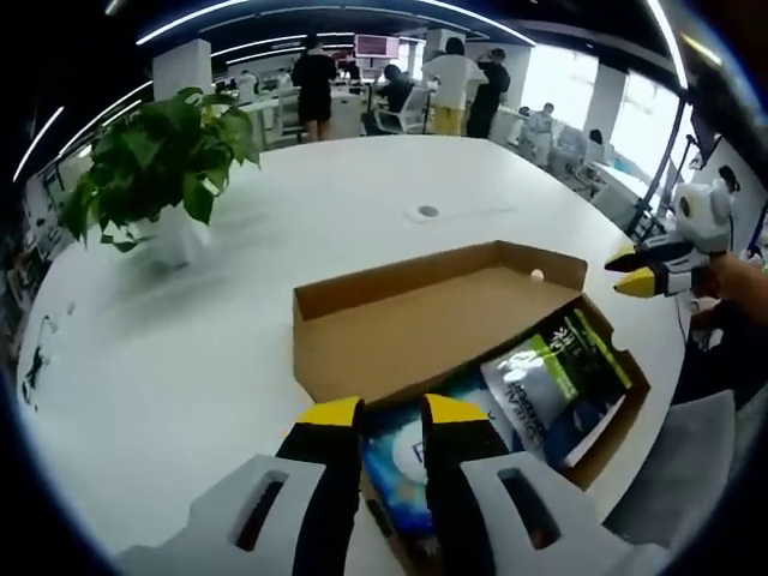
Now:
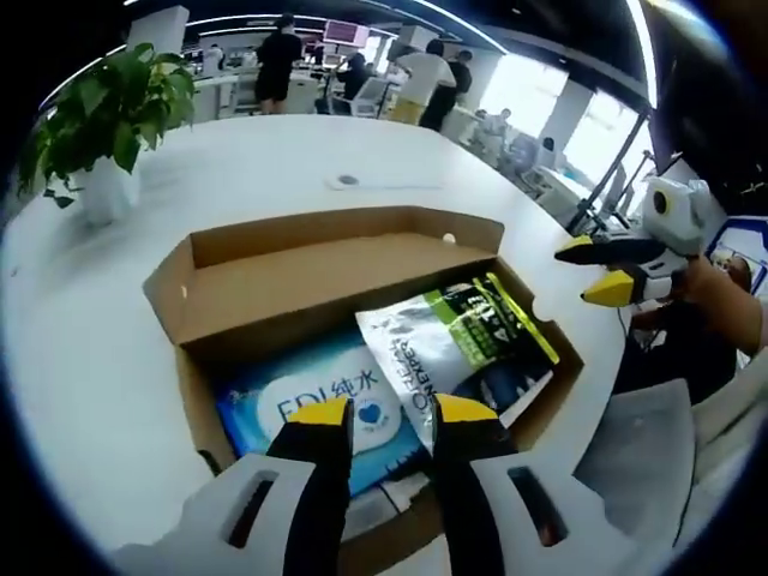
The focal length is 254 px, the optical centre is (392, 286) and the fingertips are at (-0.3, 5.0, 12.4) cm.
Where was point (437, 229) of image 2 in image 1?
[524, 264]
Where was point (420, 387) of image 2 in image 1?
[530, 421]
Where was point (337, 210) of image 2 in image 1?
[431, 255]
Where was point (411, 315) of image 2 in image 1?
[520, 359]
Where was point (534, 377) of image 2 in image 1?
[611, 402]
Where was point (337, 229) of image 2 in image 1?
[434, 273]
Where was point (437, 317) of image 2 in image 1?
[540, 359]
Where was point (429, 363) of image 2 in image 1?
[536, 400]
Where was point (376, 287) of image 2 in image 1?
[497, 342]
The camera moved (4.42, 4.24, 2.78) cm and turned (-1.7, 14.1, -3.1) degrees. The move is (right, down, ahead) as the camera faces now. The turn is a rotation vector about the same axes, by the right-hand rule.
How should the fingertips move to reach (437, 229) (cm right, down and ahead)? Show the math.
In image 1: (524, 264)
Lens distortion: small
With the camera's turn undone = (524, 264) rotated by (1.7, -14.1, 3.1) degrees = (454, 264)
Parallax in y = 264 - 229 = 35 px
Pixels from centre = 264 - 286 = -22 px
Depth = (focal length * move down - pixels from centre * move ahead) / parallax = (254 * 4.24 - (-22) * 2.78) / 35 = (1076.96 - (-61.16)) / 35 = 1138.12 / 35 = 32.5 cm
Right of the camera: about 5.9 cm
Down from the camera: about -7.5 cm
From the fingertips = (right, down, depth) - fingertips = (5.9, -7.5, 32.5) - (-0.3, 5.0, 12.4) = (6.2, -12.5, 20.1) cm
Is that point where the fingertips would close? no
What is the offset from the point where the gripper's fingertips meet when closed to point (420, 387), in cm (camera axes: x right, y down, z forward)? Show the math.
In image 1: (530, 421)
Lens distortion: too large to triangulate
Depth by eye: about 15.8 cm
Right of the camera: about 1.8 cm
Down from the camera: about 6.7 cm
From the fingertips = (right, down, depth) - fingertips = (1.8, 6.7, 15.8) - (-0.3, 5.0, 12.4) = (2.1, 1.7, 3.4) cm
Is that point where the fingertips would close? no
